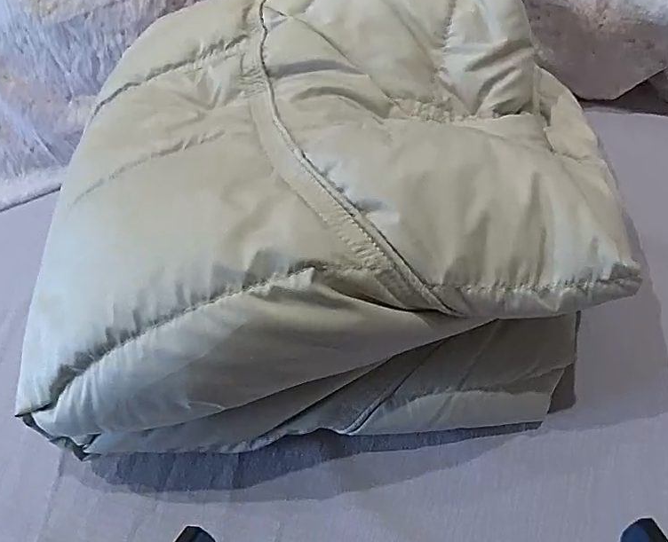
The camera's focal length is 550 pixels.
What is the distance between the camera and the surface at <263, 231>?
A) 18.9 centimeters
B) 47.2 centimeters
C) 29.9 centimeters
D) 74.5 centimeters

A

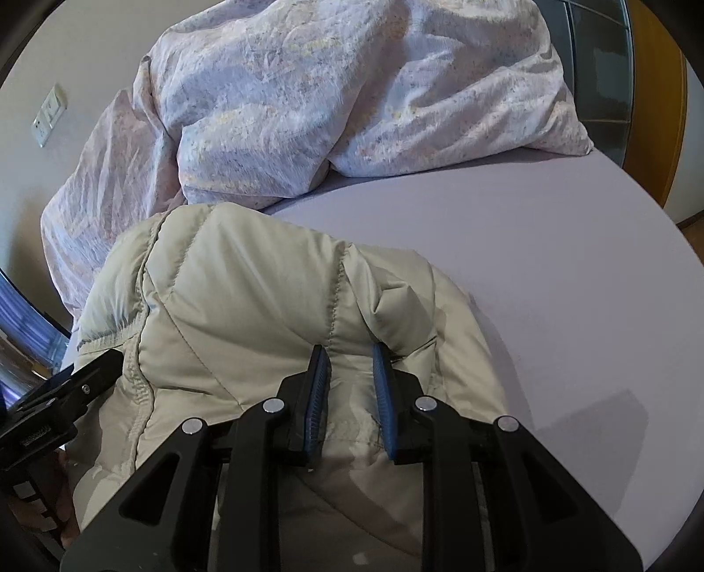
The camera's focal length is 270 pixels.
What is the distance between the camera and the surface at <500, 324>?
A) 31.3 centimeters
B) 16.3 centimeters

B

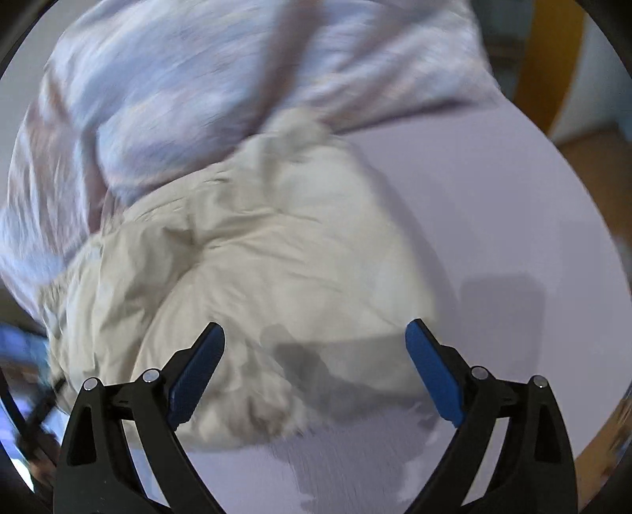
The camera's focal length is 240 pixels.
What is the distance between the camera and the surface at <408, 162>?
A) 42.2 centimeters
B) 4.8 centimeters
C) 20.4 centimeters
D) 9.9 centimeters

C

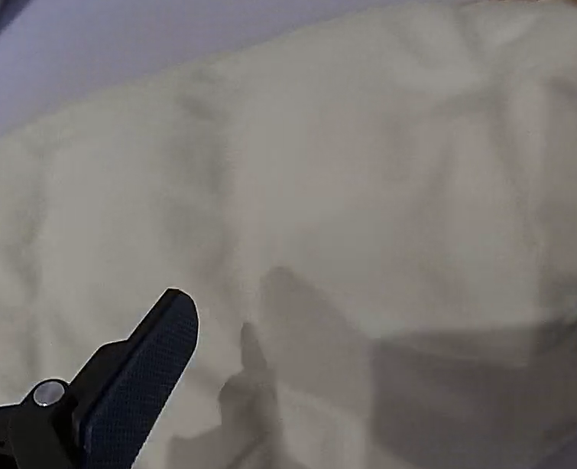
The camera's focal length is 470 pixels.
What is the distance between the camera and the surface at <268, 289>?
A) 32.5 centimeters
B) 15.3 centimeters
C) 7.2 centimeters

B

